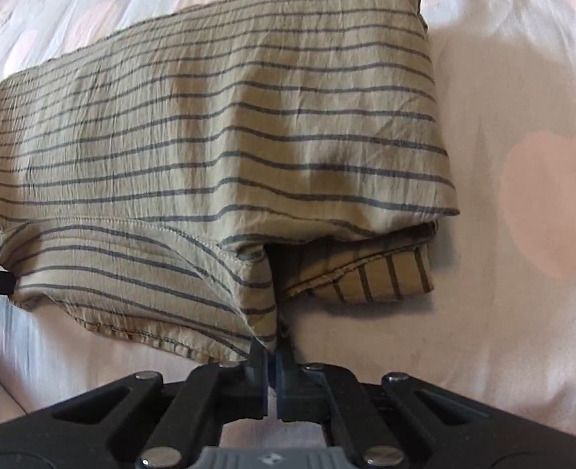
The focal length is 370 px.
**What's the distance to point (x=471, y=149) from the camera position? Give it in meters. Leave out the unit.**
0.168

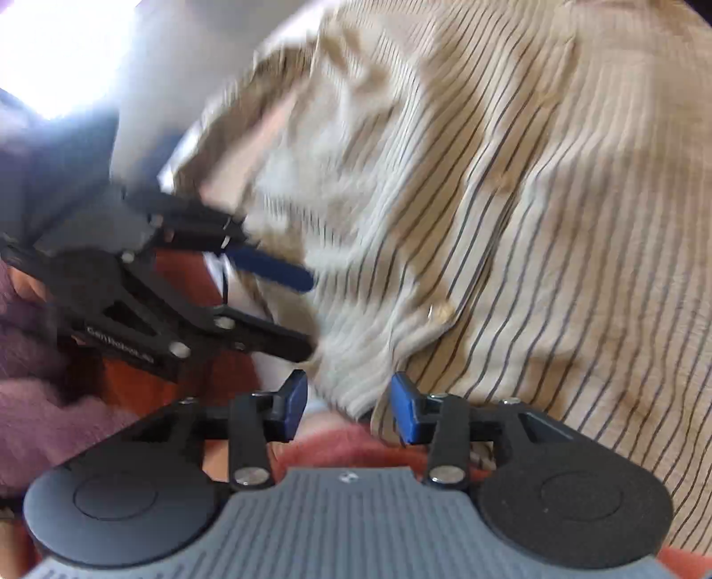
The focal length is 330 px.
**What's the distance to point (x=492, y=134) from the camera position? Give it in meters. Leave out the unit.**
0.194

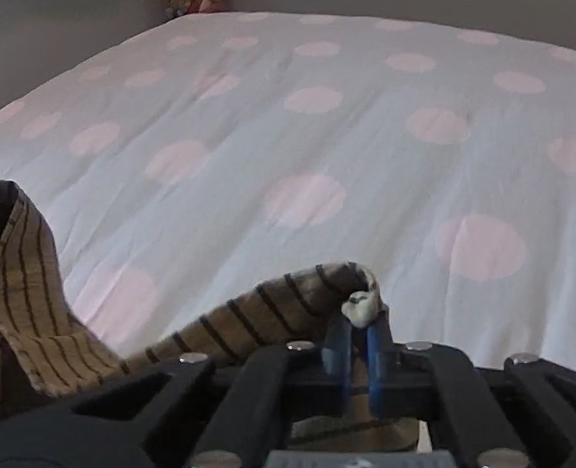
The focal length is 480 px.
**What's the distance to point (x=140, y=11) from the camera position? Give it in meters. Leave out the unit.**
1.630

